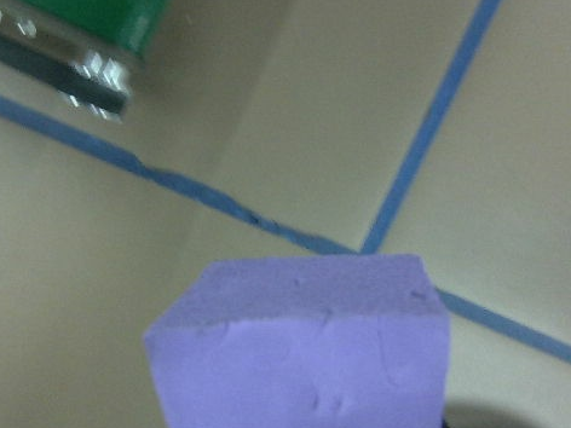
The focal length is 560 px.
distance between the purple block at (301,385) and the spot at (531,160)	25 cm
the spot at (485,299) distance from lens	33 cm
distance camera to the purple block at (301,385)	12 cm
